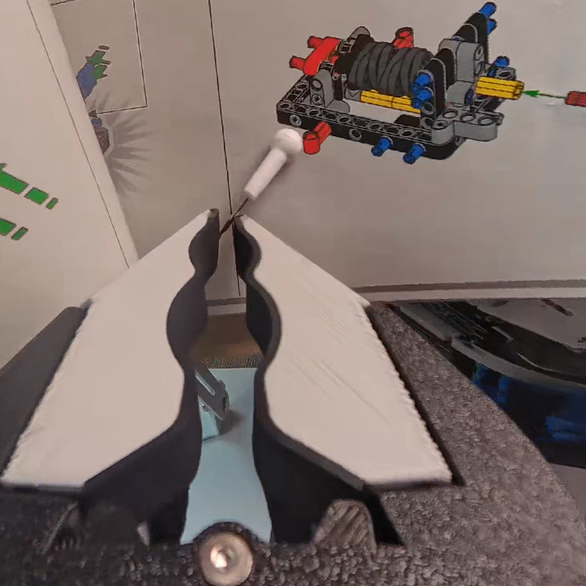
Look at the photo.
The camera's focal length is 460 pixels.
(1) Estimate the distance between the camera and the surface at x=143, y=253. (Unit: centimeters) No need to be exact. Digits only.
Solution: 16
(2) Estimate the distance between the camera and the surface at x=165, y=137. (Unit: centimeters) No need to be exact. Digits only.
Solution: 15
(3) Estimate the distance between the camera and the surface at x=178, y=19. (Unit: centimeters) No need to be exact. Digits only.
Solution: 14
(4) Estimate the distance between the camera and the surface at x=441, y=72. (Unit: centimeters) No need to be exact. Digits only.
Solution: 13
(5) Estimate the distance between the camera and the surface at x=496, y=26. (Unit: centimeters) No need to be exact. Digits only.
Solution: 13
